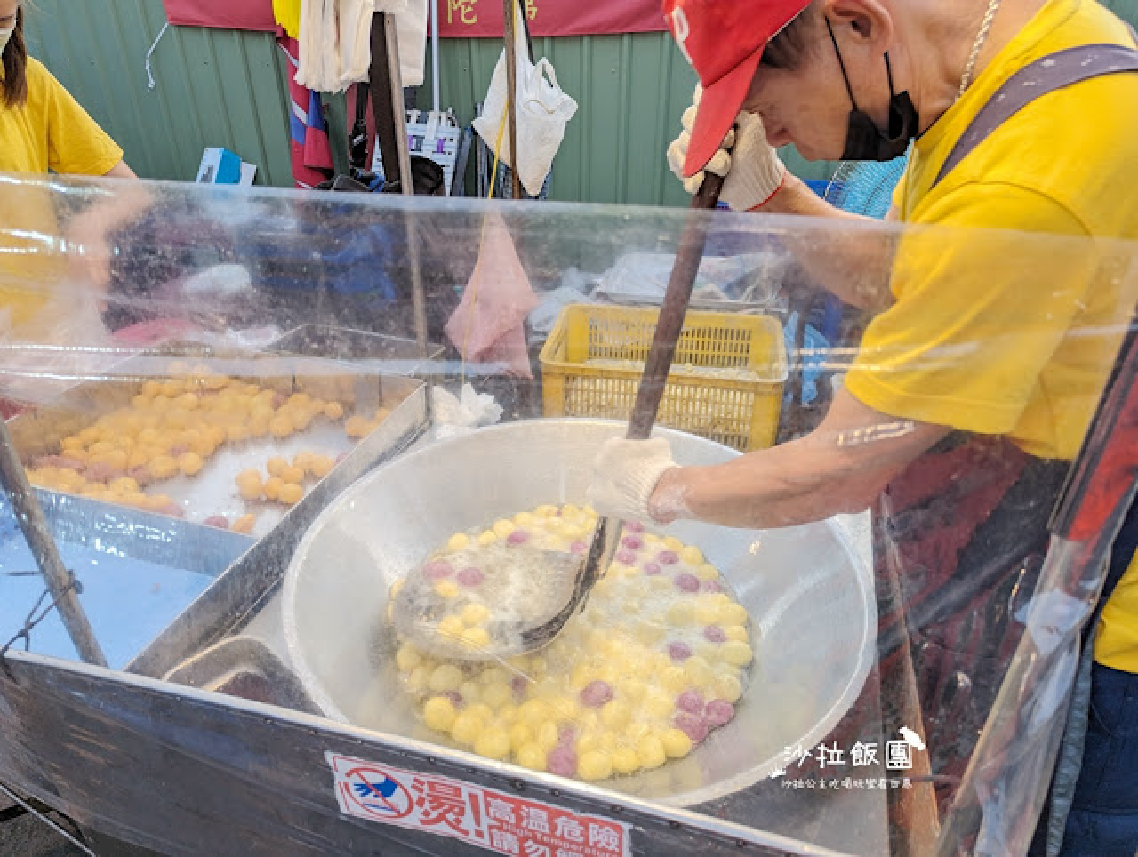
nearer the camera? the black face mask at (x=870, y=132) or the yellow plastic crate at (x=697, y=377)
a) the black face mask b) the yellow plastic crate
=> a
So how long's the black face mask at (x=870, y=132)?
a) 0.2 m b) 0.3 m
=> a
